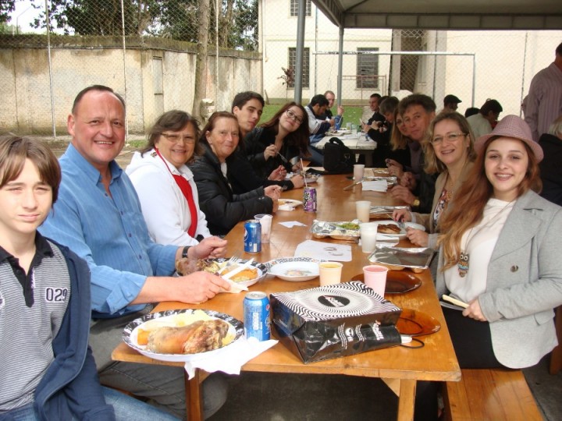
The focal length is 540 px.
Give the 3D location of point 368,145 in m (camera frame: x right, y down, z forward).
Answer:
(1.21, -0.91, 7.56)

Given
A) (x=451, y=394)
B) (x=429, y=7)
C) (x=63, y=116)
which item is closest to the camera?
(x=451, y=394)

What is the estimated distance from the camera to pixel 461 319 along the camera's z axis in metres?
2.26

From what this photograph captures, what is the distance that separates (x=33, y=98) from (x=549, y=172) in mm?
11560

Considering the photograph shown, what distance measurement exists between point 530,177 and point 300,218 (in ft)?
4.70

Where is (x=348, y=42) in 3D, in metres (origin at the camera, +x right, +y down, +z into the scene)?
(2.66, -6.62, 21.33)

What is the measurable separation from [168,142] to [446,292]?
5.57 ft

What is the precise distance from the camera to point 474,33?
46.8 ft

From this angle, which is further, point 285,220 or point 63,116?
point 63,116

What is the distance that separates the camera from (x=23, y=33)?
1184 cm

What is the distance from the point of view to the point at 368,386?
3.00 meters

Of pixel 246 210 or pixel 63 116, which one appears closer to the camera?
pixel 246 210

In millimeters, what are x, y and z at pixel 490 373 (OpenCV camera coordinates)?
(835, 648, 2158)

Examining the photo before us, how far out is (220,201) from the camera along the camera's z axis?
341 cm

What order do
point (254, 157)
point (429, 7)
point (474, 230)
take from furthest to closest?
point (429, 7) → point (254, 157) → point (474, 230)

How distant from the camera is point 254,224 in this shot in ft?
8.42

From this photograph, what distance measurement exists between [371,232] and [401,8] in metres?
6.78

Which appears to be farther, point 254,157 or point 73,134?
point 254,157

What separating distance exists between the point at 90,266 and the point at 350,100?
2147cm

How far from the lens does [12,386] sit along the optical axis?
157cm

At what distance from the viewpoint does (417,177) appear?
4.90m

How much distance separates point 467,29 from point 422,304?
7.98 metres

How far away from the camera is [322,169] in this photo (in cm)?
593
